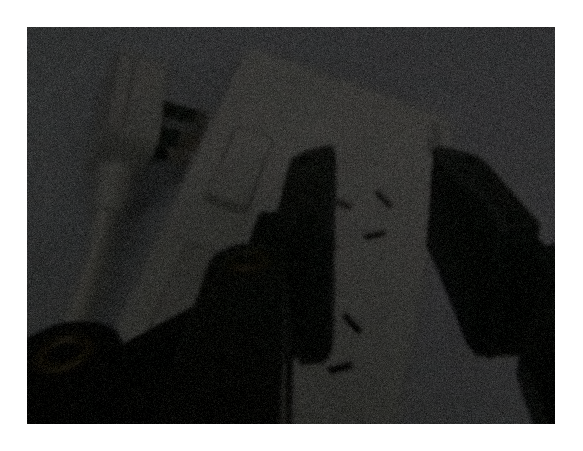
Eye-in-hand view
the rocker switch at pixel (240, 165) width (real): 1.4 cm.
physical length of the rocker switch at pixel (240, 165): 2.9 cm.
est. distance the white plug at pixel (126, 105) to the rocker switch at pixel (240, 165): 4.0 cm.
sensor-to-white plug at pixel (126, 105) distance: 15.2 cm.
